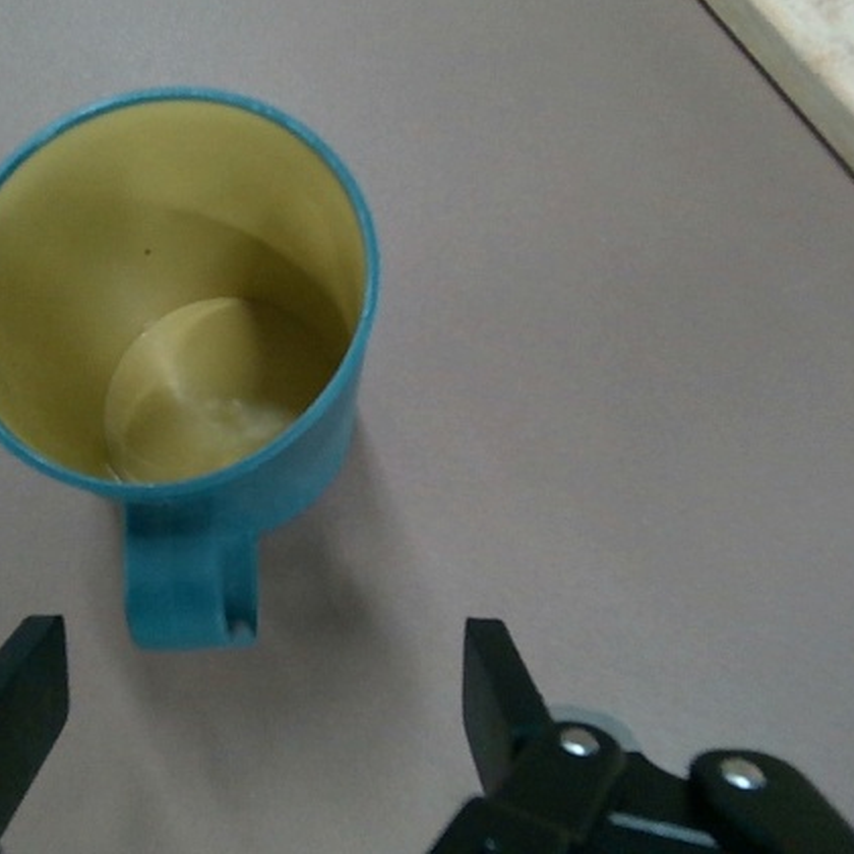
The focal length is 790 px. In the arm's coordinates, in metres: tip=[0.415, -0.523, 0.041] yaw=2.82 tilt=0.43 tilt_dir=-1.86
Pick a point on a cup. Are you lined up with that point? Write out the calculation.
Cup: pixel (167, 308)
Going straight down, the gripper lands at: (280, 668)
Gap right in the picture ~ -0.034 m
Gap up in the picture ~ 0.104 m
Picture right, in the arm's axes = (cos(yaw), sin(yaw)) = (cos(2.82), sin(2.82)) = (-0.949, 0.316)
Picture up, in the arm's axes = (-sin(yaw), cos(yaw)) = (-0.316, -0.949)
Move = gap right * picture right + gap up * picture up = -0.034 * (-0.949, 0.316) + 0.104 * (-0.316, -0.949) = (-0.001, -0.109) m
Goal = tip + move = (0.415, -0.523) + (-0.001, -0.109) = (0.414, -0.632) m
Distance to move = sqrt((-0.001)**2 + (-0.109)**2) = 0.109 m
Lined up (within 0.02 m)? 0.109 >= 0.02, so no
